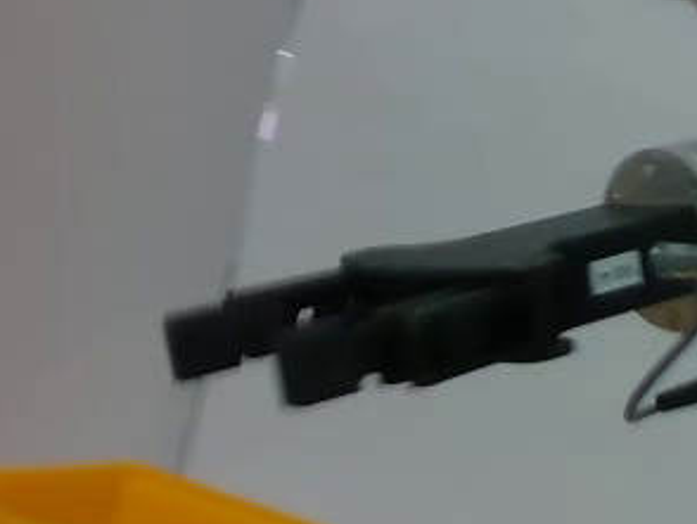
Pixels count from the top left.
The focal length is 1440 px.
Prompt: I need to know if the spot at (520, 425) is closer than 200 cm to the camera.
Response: yes

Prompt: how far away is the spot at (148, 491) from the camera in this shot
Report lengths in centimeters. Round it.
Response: 65 cm

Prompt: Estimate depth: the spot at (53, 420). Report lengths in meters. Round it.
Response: 0.81 m

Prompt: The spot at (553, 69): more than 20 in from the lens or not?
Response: yes

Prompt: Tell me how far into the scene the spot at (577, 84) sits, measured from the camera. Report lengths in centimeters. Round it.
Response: 89 cm

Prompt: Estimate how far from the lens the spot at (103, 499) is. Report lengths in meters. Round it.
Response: 0.64 m

